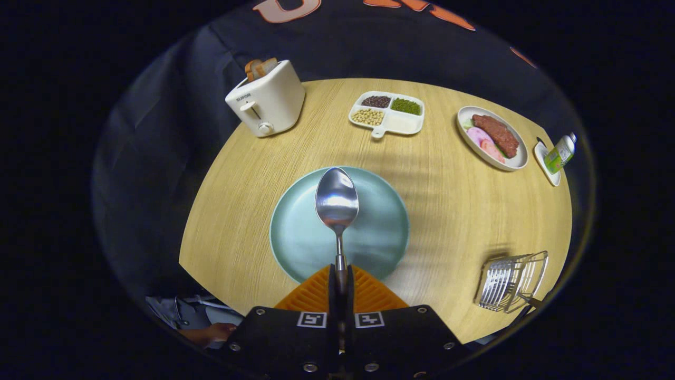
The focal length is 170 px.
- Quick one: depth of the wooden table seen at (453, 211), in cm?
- 23.4cm
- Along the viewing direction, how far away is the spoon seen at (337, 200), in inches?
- 6.6in
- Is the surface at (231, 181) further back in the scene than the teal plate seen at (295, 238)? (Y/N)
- Y
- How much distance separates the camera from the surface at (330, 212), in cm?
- 16.5cm
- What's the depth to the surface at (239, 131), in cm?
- 45.0cm
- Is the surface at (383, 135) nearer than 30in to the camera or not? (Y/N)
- Y
